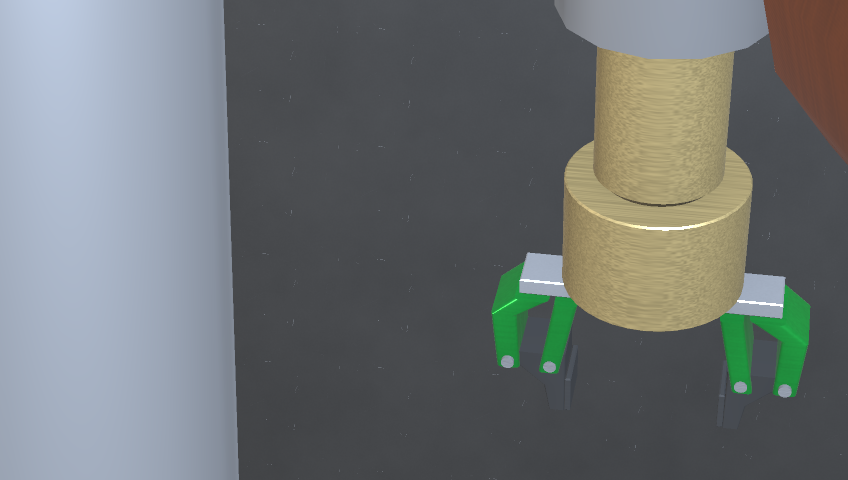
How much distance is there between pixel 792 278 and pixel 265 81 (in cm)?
28.4

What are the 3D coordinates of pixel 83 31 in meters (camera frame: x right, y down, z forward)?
(-0.056, -0.034, 0.299)

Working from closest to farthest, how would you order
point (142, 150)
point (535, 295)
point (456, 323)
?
point (142, 150) → point (535, 295) → point (456, 323)

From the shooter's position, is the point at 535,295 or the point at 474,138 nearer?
the point at 535,295

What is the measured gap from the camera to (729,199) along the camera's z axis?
0.586m

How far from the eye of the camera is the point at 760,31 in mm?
541

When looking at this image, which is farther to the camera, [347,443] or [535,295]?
[347,443]

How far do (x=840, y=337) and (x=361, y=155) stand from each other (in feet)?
0.854

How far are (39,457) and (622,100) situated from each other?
0.287m

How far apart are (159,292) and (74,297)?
0.052 feet

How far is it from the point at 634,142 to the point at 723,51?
0.047 m

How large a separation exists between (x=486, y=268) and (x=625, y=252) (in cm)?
35.1

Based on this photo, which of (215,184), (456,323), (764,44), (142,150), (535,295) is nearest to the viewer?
(142,150)

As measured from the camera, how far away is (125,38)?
0.995 feet

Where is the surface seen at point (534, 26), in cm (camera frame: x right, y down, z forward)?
(5.4, -10.4, 88.7)

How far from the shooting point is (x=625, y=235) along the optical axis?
578 mm

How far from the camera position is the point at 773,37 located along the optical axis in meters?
0.309

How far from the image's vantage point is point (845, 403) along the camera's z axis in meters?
0.933

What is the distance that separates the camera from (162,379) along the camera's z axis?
32.7 cm

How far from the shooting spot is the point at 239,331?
959 millimetres

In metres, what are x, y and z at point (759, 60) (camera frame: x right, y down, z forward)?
(0.163, -0.087, 0.880)

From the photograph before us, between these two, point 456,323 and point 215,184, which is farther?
point 456,323

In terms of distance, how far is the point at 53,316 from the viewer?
31.3cm
